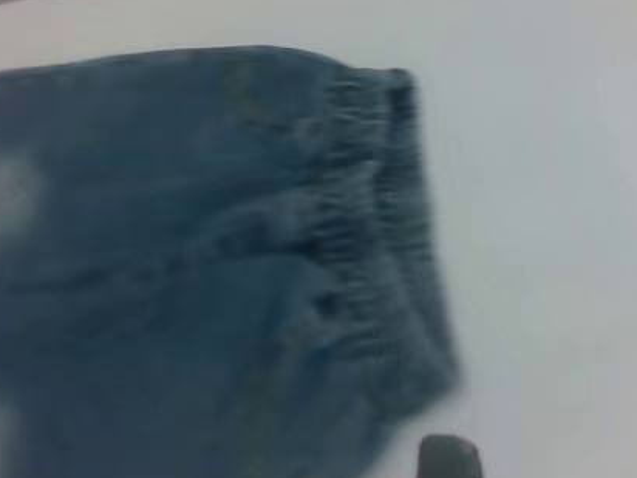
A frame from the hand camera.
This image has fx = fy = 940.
Seen from the camera, pixel (432, 412) lies at a depth of 50 cm.
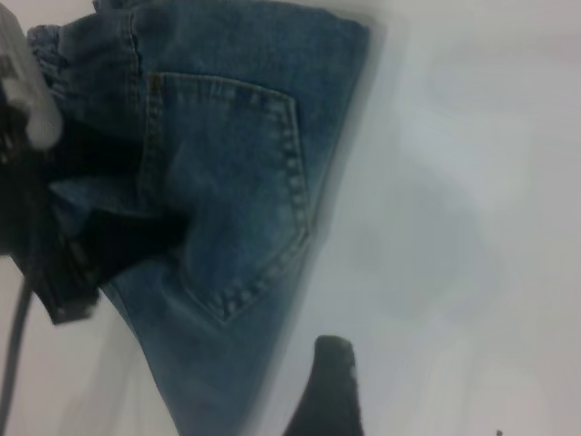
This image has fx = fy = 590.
Seen from the camera, the back pocket at (238, 193) lies at a depth of 31 cm.
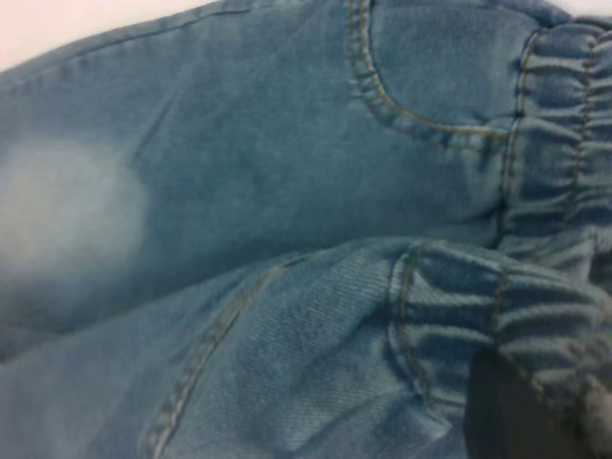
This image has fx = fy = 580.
Seen from the camera, pixel (580, 443) lies at a depth of 11 cm.
